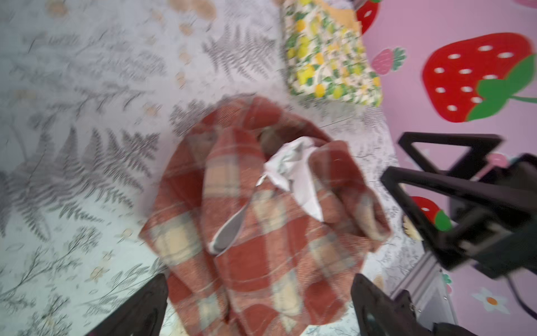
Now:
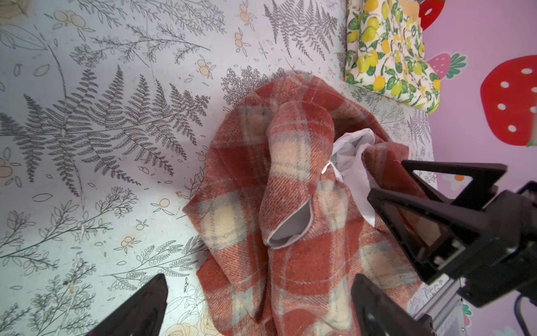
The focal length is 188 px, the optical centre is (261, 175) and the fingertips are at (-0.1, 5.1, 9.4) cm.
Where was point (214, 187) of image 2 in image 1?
[163, 213]
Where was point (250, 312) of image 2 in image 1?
[219, 315]
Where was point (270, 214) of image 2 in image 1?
[207, 229]
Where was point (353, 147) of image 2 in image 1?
[297, 153]
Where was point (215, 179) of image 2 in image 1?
[164, 206]
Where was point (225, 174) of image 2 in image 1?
[176, 199]
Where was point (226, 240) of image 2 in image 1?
[180, 256]
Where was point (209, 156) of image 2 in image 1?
[161, 185]
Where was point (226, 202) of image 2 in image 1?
[177, 224]
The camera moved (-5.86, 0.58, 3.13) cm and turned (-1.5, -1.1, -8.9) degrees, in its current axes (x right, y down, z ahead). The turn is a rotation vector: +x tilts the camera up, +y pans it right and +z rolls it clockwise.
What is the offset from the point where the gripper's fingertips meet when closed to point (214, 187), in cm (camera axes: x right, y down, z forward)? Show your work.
Same point in image 1: (163, 213)
Lens distortion: small
Without the rotation = (163, 213) rotated by (1.5, 1.1, 8.9) degrees = (164, 192)
Parallax in x = 164 − 214 = -50 px
Pixels from centre = 164 − 261 = -97 px
Depth = (focal length × move right − pixels from centre × move ahead) / parallax = (188 × (-5.86) − (-97) × 3.13) / (-50) = (-1101.68 − (-303.61)) / (-50) = -798.07 / (-50) = 16.0 cm
Right of the camera = (x − centre x) × depth / focal length = (214 − 261) × 16.0 / 188 = -4.0 cm
Down from the camera = (y − centre y) × depth / focal length = (187 − 175) × 16.0 / 188 = 1.0 cm
Offset = (right, down, depth) − fingertips = (-4.0, 1.0, 16.0) − (-0.1, 5.1, 9.4) = (-3.9, -4.1, 6.6) cm
Between the fingers? no
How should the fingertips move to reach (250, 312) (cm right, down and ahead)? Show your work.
Same point in image 1: (219, 315)
Lens distortion: small
Without the rotation = (219, 315) rotated by (1.5, 1.1, 8.9) degrees = (203, 299)
Parallax in x = 203 − 250 = -47 px
Pixels from centre = 203 − 261 = -58 px
Depth = (focal length × move right − pixels from centre × move ahead) / parallax = (188 × (-5.86) − (-58) × 3.13) / (-47) = (-1101.68 − (-181.54)) / (-47) = -920.14 / (-47) = 19.6 cm
Right of the camera ≈ -1.1 cm
Down from the camera ≈ 13.4 cm
Offset = (right, down, depth) − fingertips = (-1.1, 13.4, 19.6) − (-0.1, 5.1, 9.4) = (-1.0, 8.3, 10.2) cm
Between the fingers? no
